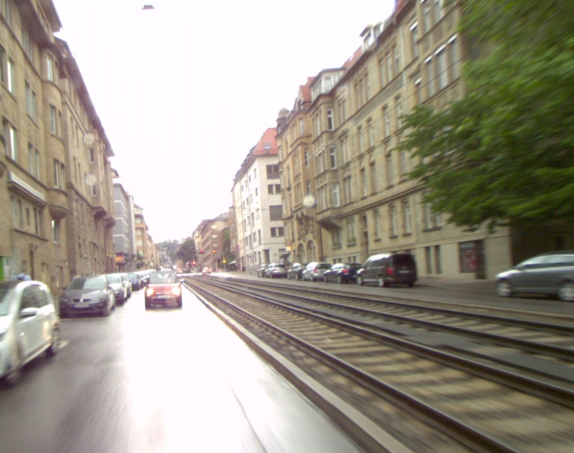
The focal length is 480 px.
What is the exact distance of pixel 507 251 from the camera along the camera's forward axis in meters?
26.1

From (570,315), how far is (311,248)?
45309 mm

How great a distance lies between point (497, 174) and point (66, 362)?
657 inches

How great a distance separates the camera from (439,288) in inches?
964

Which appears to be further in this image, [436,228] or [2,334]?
[436,228]

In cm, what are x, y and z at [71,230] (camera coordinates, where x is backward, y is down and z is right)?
(-3334, 14, -1615)

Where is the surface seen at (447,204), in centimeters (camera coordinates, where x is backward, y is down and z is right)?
(-2119, -72, 588)

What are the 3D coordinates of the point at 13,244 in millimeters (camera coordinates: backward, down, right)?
(-18785, 685, -11921)

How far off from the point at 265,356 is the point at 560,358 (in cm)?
402

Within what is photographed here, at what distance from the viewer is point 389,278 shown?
26922mm

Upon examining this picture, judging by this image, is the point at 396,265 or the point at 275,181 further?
the point at 275,181

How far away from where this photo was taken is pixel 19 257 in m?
18.9

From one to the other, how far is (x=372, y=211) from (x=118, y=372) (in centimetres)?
3484

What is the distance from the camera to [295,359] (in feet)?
26.4

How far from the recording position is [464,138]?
23985mm

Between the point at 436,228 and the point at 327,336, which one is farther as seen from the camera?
the point at 436,228

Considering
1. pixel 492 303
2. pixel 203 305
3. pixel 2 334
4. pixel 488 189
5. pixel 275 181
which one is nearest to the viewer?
pixel 2 334

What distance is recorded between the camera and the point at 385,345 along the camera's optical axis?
29.8ft

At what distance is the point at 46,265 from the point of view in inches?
933

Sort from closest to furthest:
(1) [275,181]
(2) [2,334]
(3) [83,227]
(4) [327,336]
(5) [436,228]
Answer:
(2) [2,334] < (4) [327,336] < (5) [436,228] < (3) [83,227] < (1) [275,181]

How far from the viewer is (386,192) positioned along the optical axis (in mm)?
38469

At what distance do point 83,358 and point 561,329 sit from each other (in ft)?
28.5

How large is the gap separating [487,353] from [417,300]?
821cm
